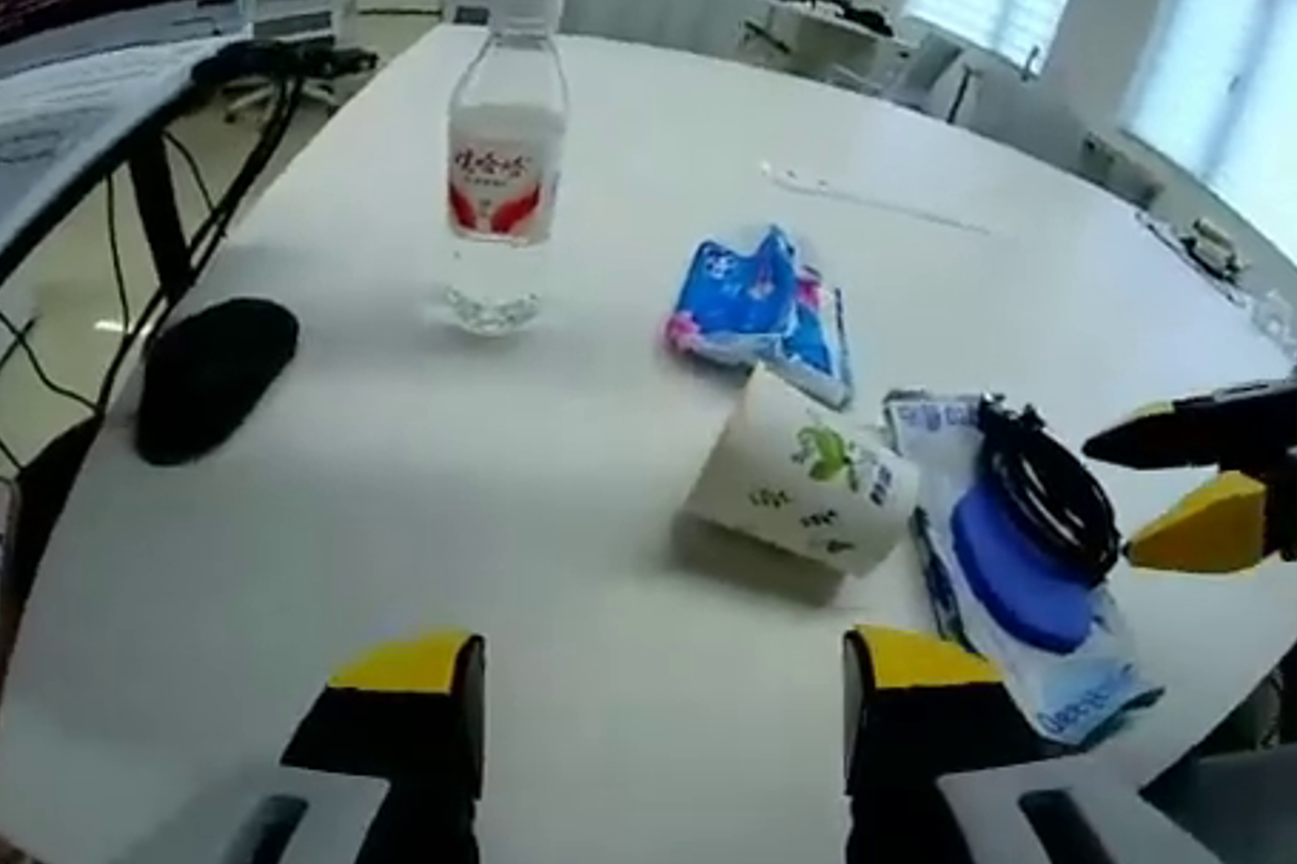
Question: Based on this photo, what's the distance between the white table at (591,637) and the black mouse at (212,374) in cm?
Answer: 20.2

Question: Between the blue tissue pack and the paper cup, what's closest to the camera?
Answer: paper cup

Question: Does the paper cup have a width larger than 4cm?
Answer: Yes

